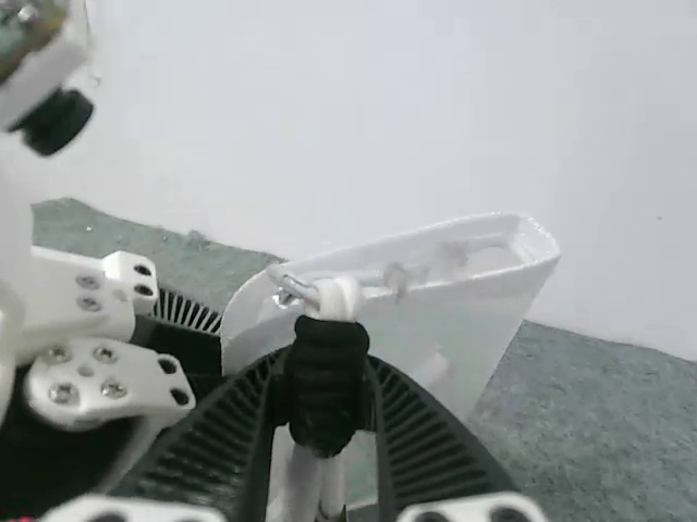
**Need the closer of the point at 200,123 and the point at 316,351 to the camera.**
The point at 316,351 is closer to the camera.

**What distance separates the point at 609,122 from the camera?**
430 mm from the camera.

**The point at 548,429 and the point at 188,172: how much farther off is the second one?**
262 mm, approximately.

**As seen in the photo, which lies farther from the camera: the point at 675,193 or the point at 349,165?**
The point at 349,165 is the more distant one.

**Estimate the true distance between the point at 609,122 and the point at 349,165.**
It's about 252 mm.

